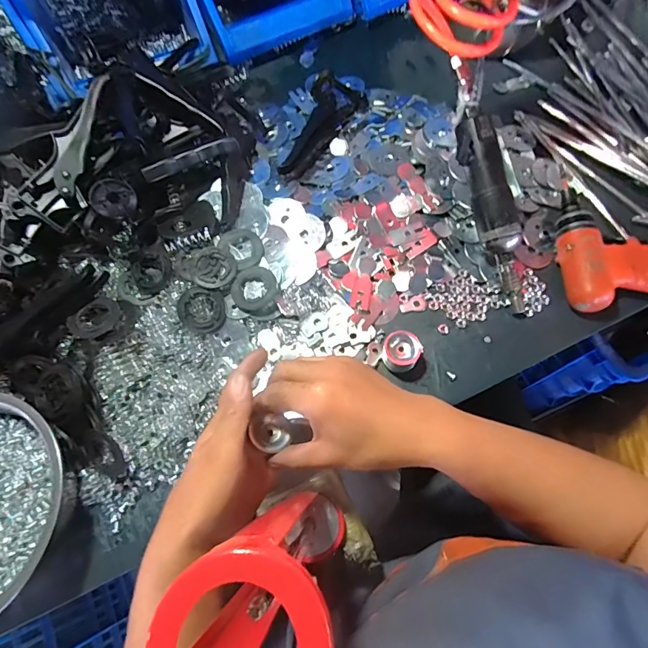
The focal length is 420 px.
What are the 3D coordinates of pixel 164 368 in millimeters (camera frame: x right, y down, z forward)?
(-162, 45, 427)

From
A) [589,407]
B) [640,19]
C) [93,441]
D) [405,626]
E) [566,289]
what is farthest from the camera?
[589,407]

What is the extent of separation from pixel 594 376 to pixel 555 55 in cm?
46.9

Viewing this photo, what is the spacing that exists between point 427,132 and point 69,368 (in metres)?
0.471

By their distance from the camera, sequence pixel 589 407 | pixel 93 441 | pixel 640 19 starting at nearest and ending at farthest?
pixel 93 441, pixel 640 19, pixel 589 407

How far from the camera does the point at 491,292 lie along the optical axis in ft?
1.489

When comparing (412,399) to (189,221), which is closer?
(412,399)

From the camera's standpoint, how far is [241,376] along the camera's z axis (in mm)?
291

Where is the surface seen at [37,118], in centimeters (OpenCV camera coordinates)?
(-32.1, -23.0, 47.2)

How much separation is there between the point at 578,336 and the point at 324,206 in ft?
1.005

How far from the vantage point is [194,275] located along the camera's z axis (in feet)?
1.417

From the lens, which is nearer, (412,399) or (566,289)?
(412,399)

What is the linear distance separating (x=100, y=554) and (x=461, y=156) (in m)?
0.509

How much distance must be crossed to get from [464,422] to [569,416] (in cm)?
57.6

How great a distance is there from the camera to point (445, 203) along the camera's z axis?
481 millimetres

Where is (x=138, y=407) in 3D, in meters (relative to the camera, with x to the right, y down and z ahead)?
(-0.182, 0.082, 0.414)

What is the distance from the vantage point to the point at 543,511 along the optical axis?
0.294 m

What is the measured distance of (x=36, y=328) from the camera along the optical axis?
1.370 ft

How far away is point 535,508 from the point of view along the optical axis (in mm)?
295

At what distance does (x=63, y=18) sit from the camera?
23.63 inches

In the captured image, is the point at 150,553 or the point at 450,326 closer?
the point at 150,553

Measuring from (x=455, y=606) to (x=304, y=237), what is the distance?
1.166 ft

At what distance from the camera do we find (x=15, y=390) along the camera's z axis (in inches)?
17.08
